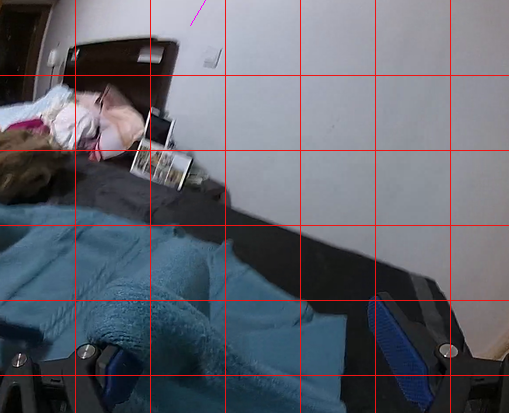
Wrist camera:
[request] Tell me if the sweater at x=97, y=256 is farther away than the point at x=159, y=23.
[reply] No
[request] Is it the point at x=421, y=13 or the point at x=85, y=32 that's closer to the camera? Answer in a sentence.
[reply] From the camera's viewpoint, the closer of the point at x=421, y=13 and the point at x=85, y=32 is the point at x=421, y=13.
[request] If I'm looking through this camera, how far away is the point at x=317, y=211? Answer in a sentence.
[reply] The photo places the point at x=317, y=211 at a depth of 39.5 inches.
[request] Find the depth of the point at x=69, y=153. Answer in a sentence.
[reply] The photo places the point at x=69, y=153 at a depth of 18.9 inches.
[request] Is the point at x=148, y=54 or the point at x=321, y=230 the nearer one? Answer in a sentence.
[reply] The nearer to the camera, of the point at x=148, y=54 and the point at x=321, y=230, is the point at x=321, y=230.
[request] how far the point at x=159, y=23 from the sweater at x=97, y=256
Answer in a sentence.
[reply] From the point at x=159, y=23 to the sweater at x=97, y=256 it is 56.4 inches.
